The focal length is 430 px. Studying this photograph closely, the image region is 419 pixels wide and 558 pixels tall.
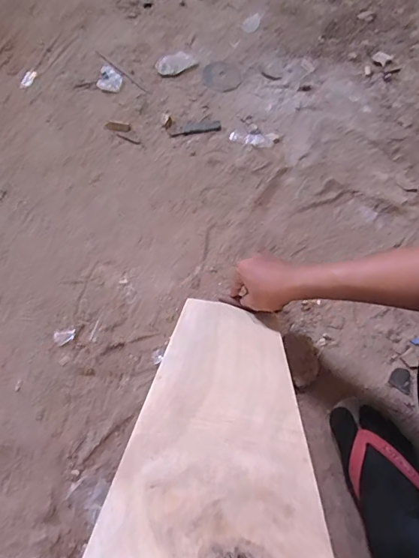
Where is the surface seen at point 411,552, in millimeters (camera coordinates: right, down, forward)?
(223, 302, 480)

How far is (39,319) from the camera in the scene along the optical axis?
0.677m

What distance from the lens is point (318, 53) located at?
958 millimetres

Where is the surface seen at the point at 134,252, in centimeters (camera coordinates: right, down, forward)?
(-12.7, -4.5, 73.2)

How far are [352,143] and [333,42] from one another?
0.294m

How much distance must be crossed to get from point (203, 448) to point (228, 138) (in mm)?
663

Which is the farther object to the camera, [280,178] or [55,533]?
[280,178]

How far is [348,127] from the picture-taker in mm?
859

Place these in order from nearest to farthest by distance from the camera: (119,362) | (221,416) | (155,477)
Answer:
(155,477)
(221,416)
(119,362)

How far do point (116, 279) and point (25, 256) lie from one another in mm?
156

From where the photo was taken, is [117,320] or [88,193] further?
[88,193]

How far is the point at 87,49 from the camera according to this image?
939mm

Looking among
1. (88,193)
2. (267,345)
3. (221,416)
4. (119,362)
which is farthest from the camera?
(88,193)

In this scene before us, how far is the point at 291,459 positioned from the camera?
32.5 cm

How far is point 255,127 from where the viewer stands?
2.818ft

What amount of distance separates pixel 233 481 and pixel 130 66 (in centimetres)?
89.0

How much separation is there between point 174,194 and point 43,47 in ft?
1.583

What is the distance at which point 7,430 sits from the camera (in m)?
0.612

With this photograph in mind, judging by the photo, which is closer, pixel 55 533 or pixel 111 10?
pixel 55 533

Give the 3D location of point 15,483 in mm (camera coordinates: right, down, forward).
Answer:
(-261, 276, 585)

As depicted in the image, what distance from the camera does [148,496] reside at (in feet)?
0.884

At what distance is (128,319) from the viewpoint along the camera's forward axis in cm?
68.2

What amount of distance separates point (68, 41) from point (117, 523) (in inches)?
39.24
